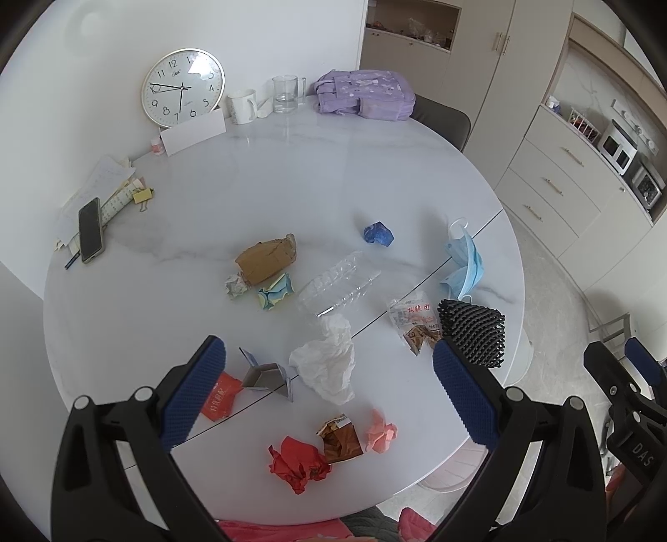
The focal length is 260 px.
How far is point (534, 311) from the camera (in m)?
1.238
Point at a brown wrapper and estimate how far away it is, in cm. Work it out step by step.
Pixel: (262, 260)
Opposite edges: (242, 272), (295, 243)
Size in the image = sqrt((295 - 242)**2 + (272 - 243)**2) = 60 px
Physical size ~ 9.2 cm
Distance from the camera = focal length * physical size / size in the image = 260 * 9.2 / 60 = 39.9 cm
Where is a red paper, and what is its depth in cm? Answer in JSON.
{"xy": [299, 463], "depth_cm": 23.6}
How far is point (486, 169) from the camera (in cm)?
167.8
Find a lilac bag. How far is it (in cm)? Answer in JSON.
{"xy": [378, 94], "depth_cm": 67.3}
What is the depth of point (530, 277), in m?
1.373
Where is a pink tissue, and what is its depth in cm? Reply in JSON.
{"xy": [380, 433], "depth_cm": 26.8}
